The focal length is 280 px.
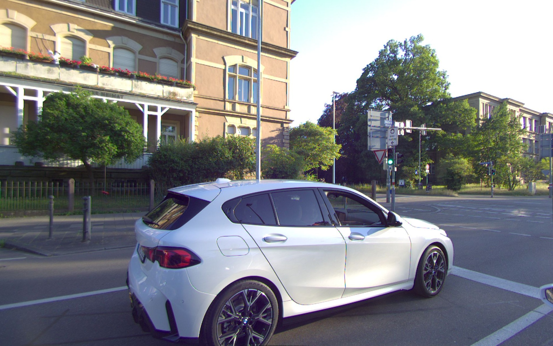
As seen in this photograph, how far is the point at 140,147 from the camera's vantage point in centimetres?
1427

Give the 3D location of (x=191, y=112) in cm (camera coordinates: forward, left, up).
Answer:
(1732, 530, 370)

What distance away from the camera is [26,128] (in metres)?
11.8

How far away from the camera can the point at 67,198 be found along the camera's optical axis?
10.8 m

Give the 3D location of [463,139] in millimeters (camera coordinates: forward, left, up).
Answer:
(44860, -29262, 5386)

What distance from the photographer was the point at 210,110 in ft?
60.6

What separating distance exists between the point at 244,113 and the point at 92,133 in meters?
9.85

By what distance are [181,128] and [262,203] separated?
17.6m

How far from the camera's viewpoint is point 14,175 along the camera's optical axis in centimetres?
1301

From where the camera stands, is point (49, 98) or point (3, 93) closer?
point (49, 98)

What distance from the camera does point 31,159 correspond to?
13.5 metres

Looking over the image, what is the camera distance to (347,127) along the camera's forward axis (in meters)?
56.1

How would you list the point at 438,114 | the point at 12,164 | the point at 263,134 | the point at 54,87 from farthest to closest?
1. the point at 438,114
2. the point at 263,134
3. the point at 54,87
4. the point at 12,164

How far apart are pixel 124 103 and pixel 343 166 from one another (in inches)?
1980

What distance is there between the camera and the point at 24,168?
13.2m

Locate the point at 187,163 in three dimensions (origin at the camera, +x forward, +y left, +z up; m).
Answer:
(14.24, 4.58, 0.58)

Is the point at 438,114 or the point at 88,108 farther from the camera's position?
the point at 438,114

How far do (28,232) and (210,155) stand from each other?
26.1 feet

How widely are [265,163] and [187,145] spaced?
4.21 metres

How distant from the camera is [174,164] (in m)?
13.7

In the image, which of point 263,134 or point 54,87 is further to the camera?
point 263,134

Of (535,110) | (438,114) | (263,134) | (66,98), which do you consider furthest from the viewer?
(535,110)

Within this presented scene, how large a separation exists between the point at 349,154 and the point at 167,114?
48193 millimetres
